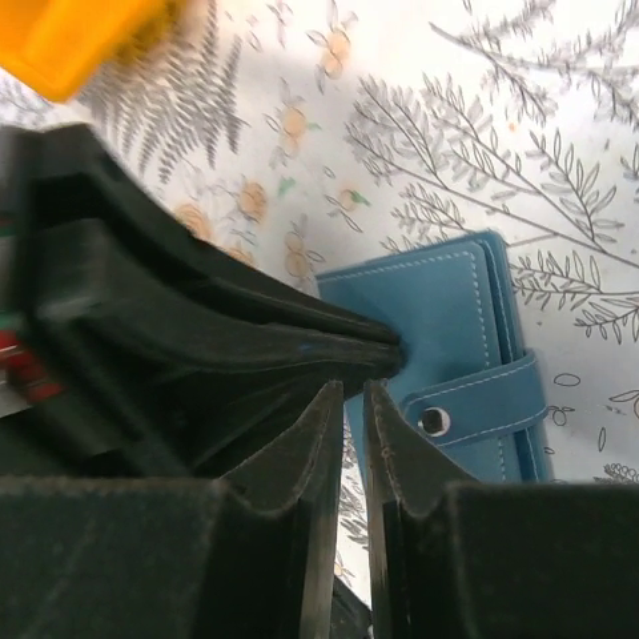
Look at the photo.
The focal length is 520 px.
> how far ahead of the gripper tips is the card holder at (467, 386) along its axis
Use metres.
0.011 m
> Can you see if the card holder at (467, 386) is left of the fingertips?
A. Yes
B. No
B
